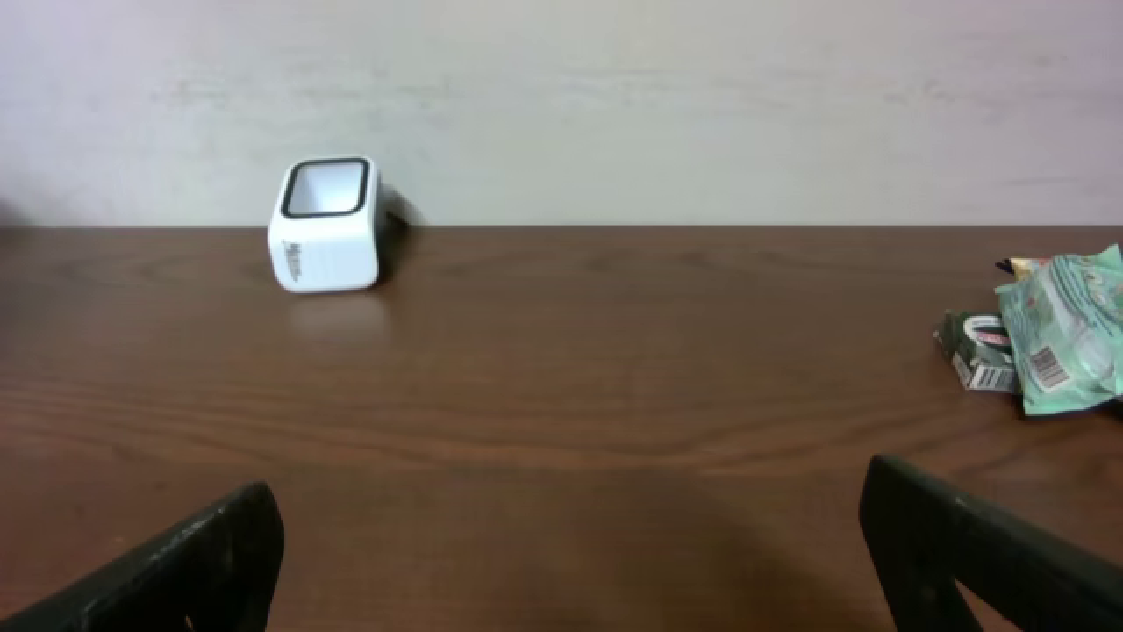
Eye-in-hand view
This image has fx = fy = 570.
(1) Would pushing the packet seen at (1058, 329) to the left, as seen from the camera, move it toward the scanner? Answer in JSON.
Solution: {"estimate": "yes"}
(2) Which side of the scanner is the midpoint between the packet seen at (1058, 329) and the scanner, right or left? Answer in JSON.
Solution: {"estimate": "right"}
